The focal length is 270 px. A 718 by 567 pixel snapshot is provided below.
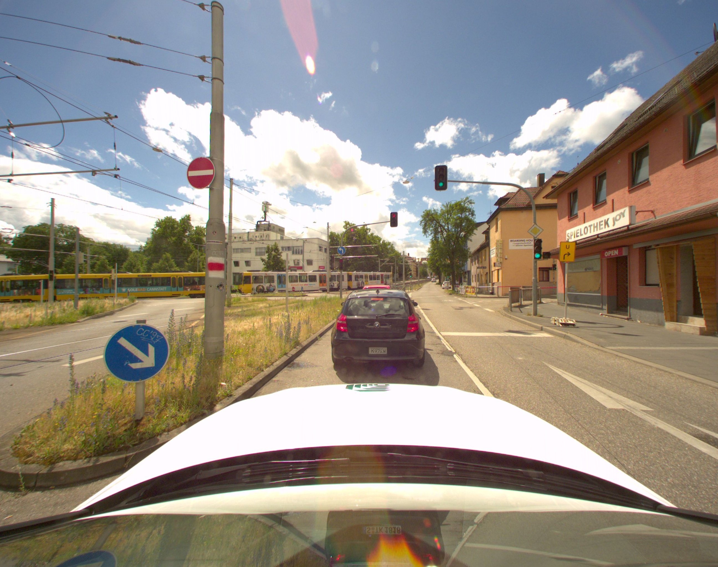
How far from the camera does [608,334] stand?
280 inches

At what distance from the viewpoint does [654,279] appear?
900 cm

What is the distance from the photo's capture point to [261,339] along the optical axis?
21.6 ft

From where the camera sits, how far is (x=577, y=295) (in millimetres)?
13394

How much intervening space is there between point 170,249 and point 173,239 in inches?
98.8

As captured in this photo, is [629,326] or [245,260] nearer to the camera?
[629,326]

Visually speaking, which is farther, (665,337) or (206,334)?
(665,337)

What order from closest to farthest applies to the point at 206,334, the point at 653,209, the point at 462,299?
the point at 206,334
the point at 653,209
the point at 462,299

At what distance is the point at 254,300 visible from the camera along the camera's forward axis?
23000 millimetres

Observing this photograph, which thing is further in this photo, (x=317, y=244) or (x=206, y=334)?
(x=317, y=244)

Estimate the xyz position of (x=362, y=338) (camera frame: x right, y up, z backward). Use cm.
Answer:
(-2, -95, -452)

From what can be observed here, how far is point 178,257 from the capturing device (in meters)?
66.3

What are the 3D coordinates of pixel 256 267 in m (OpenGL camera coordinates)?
(-29.58, 3.98, -73.64)

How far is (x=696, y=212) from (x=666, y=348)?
3.61m

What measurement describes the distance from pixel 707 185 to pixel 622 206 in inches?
127

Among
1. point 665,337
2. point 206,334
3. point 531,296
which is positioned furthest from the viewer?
point 531,296

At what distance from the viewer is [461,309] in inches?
597

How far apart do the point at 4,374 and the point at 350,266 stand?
221 ft

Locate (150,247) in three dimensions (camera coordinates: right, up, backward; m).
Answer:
(-55.51, 8.78, -69.81)

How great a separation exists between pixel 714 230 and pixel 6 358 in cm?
1703

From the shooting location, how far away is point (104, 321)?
39.0ft

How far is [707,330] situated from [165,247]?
82.7 metres

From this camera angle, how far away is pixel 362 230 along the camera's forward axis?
75.8m
